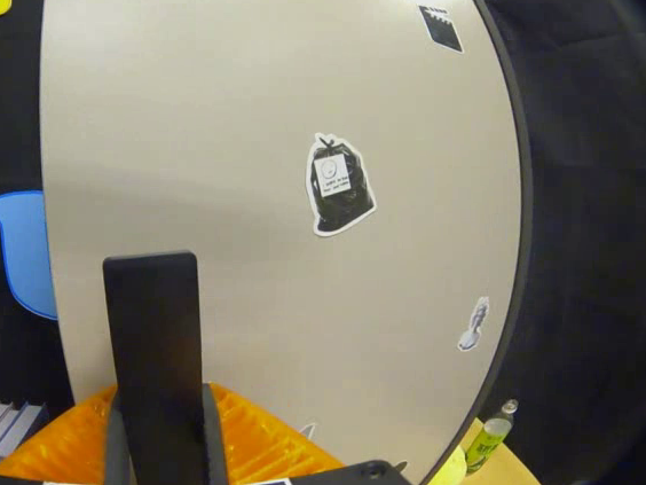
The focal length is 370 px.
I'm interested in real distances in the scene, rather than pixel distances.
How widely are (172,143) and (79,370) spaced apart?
0.367ft

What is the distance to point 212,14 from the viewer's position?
0.428ft

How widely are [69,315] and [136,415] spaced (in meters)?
0.05

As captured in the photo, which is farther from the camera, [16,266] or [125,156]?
[16,266]

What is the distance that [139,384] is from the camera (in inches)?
4.39

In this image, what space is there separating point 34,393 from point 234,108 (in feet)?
2.85

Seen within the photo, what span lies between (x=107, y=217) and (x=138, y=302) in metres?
0.04

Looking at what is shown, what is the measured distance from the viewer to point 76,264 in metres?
0.11

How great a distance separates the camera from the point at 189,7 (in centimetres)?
12.5

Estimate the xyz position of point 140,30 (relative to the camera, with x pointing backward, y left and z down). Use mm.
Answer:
(-116, 64, -100)

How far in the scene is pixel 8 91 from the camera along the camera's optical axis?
0.47m

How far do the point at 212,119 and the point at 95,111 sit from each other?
0.151 ft

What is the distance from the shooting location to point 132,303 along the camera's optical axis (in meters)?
0.11

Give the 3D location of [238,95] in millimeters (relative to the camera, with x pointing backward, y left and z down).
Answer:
(-140, 30, -68)

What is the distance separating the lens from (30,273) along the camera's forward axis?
1.844 ft

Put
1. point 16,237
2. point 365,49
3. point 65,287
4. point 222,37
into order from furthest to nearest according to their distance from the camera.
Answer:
point 16,237 → point 365,49 → point 222,37 → point 65,287

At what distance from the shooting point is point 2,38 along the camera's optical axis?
0.44 meters

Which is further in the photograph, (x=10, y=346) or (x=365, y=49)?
(x=10, y=346)

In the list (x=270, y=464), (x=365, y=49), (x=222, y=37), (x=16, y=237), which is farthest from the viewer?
(x=16, y=237)

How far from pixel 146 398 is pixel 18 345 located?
29.53 inches

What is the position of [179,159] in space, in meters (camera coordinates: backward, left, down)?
(-0.131, 0.053, -0.036)

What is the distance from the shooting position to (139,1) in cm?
11.4

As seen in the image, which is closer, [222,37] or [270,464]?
[270,464]
